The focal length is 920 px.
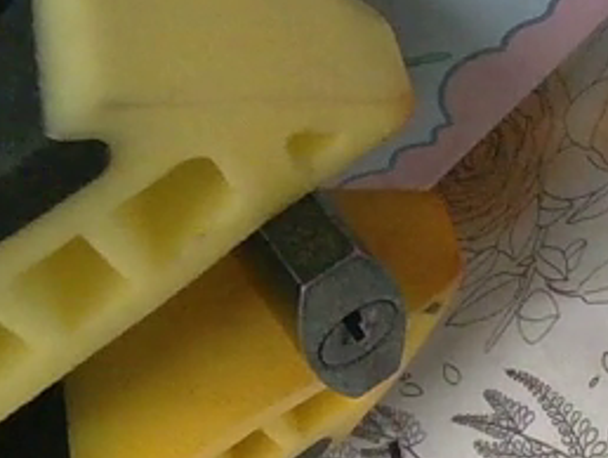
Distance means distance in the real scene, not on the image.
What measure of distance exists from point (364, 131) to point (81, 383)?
0.182ft

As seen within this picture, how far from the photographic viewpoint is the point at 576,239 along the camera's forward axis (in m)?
0.16

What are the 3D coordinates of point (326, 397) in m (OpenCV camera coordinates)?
(0.003, 0.023, 0.126)

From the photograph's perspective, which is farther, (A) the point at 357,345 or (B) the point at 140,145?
(A) the point at 357,345

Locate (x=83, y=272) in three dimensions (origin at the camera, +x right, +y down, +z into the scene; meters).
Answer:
(-0.020, 0.004, 0.091)

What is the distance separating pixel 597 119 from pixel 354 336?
81mm

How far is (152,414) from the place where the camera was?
119 millimetres

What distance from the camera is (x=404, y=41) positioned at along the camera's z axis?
0.394 feet

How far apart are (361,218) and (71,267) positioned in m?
0.04

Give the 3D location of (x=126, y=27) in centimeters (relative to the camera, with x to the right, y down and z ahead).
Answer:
(-1.5, -1.7, 8.4)

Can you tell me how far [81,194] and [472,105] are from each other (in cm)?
6.5

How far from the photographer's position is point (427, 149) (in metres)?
0.14

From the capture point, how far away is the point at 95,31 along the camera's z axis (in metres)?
0.08

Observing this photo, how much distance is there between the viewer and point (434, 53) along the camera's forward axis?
0.398ft

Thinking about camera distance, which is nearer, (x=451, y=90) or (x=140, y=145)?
(x=140, y=145)

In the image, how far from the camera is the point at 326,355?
10.6cm

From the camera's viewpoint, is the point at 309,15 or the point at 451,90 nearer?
the point at 309,15

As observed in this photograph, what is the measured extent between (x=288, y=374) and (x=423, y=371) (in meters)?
0.07

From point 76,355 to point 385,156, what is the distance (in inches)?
2.26

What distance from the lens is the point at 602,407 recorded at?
0.456ft

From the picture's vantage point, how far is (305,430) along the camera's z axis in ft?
0.41
